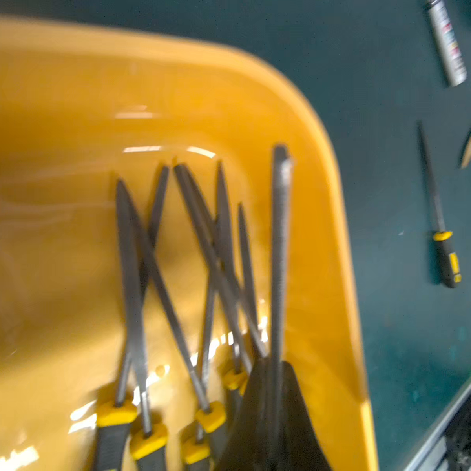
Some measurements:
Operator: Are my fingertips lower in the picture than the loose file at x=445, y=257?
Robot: Yes.
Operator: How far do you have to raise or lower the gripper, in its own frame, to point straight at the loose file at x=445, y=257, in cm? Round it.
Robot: The up/down move of the end effector in its own frame that lines it up with the loose file at x=445, y=257 is 6 centimetres down.
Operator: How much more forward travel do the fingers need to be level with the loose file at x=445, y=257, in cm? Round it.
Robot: The approach depth from the fingertips to the loose file at x=445, y=257 is about 17 centimetres.
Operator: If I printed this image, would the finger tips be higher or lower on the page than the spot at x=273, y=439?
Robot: The finger tips are higher in the image.
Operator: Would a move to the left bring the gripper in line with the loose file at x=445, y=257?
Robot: no
